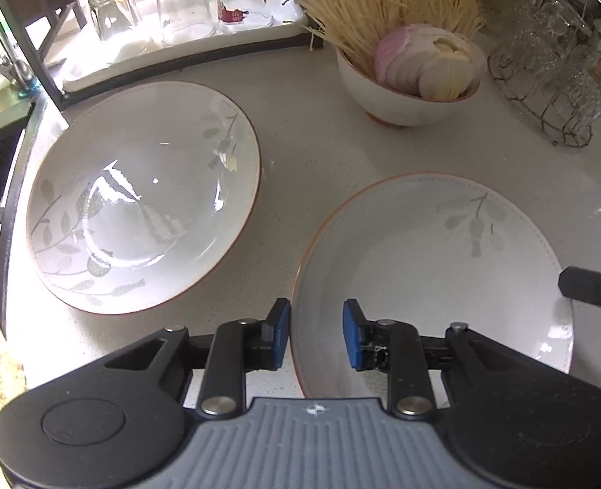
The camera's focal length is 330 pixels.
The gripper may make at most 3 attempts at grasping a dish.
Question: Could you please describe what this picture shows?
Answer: A dark gripper with blue-tipped fingers is over a pale countertop holding two large white dishes, with a small bowl of straw-like strands and a bulb-shaped item, and some glassware, behind them.

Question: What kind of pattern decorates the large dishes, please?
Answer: Grey leafy sprigs

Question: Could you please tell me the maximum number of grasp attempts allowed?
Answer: 3 attempts

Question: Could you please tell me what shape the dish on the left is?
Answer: The dish on the left is round.

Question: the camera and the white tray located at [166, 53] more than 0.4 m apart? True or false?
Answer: False.

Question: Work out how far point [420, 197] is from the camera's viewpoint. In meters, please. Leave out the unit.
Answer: 0.193

